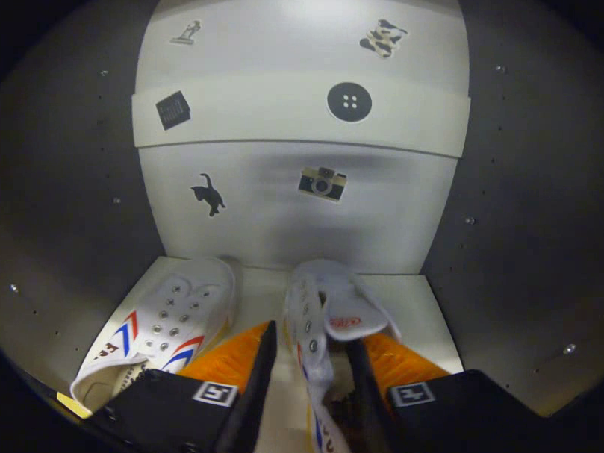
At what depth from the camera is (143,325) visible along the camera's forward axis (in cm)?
16.1

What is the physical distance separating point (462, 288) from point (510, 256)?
7.7 centimetres

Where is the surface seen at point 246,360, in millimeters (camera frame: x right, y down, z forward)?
(-27, 70, 95)

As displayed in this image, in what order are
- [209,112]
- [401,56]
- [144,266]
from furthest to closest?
[144,266], [209,112], [401,56]

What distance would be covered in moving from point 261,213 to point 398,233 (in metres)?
0.155

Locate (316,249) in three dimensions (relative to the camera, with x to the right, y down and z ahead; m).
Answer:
(0.016, 0.031, 0.285)

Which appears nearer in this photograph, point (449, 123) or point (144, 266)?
point (449, 123)

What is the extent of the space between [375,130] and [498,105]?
0.395 ft

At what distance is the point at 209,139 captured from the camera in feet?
0.718

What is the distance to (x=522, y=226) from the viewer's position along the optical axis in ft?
0.395

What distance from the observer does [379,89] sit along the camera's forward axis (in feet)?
0.586

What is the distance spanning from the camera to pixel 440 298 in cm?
23.4

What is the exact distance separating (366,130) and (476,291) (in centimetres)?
19.7

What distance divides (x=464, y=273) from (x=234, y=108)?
11.21 inches

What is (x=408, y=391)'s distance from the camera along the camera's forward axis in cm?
5.8

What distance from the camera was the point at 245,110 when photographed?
0.657 feet

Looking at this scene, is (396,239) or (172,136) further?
(396,239)

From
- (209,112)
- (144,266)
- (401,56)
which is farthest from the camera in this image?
(144,266)

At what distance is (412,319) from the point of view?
224mm

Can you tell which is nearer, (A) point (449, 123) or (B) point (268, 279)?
(A) point (449, 123)

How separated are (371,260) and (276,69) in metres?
0.261

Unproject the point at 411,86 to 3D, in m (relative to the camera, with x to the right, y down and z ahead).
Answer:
(0.097, -0.147, 0.172)

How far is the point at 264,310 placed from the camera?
0.240 meters
